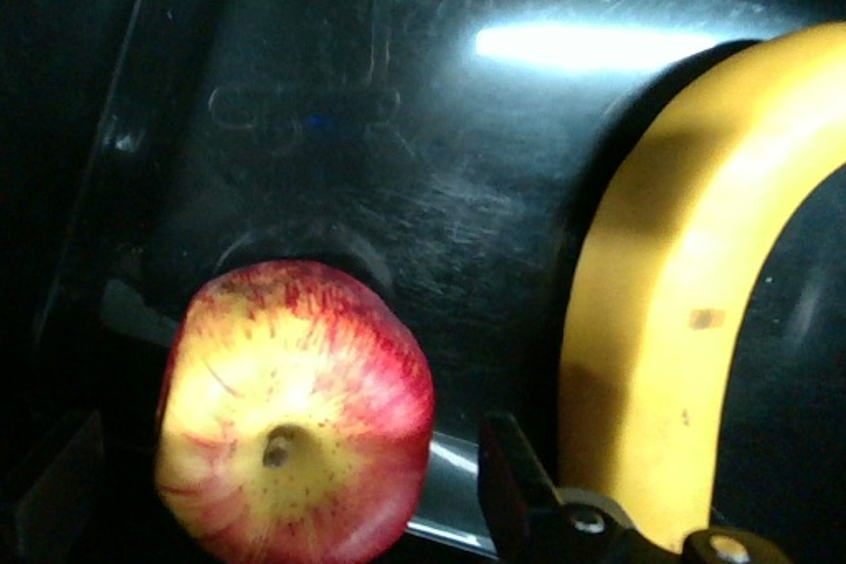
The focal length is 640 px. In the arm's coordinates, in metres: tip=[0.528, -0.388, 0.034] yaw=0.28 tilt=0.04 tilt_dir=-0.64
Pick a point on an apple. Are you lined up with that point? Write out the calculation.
Apple: pixel (298, 399)
Going straight down, the gripper lands at: (290, 449)
Error right in the picture: about 0.003 m
Error up in the picture: about 0.025 m
Picture right, in the arm's axes = (cos(yaw), sin(yaw)) = (cos(0.28), sin(0.28)) = (0.961, 0.276)
Picture up, in the arm's axes = (-sin(yaw), cos(yaw)) = (-0.276, 0.961)
Move = error right * picture right + error up * picture up = 0.003 * (0.961, 0.276) + 0.025 * (-0.276, 0.961) = (-0.004, 0.025) m
New position = tip + move = (0.528, -0.388) + (-0.004, 0.025) = (0.524, -0.363) m
Length of the move = sqrt((-0.004)^2 + 0.025^2) = 0.025 m
Lined up (within 0.02 m)? 0.025 >= 0.02, so no
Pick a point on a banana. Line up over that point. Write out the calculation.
Banana: pixel (698, 204)
Going straight down, the gripper lands at: (290, 449)
Error right in the picture: about 0.102 m
Error up in the picture: about 0.061 m
Picture right, in the arm's axes = (cos(yaw), sin(yaw)) = (cos(0.28), sin(0.28)) = (0.961, 0.276)
Picture up, in the arm's axes = (-sin(yaw), cos(yaw)) = (-0.276, 0.961)
Move = error right * picture right + error up * picture up = 0.102 * (0.961, 0.276) + 0.061 * (-0.276, 0.961) = (0.081, 0.087) m
New position = tip + move = (0.528, -0.388) + (0.081, 0.087) = (0.609, -0.301) m
Length of the move = sqrt(0.081^2 + 0.087^2) = 0.119 m
Lined up to begin with (within 0.02 m)? 0.119 >= 0.02, so no
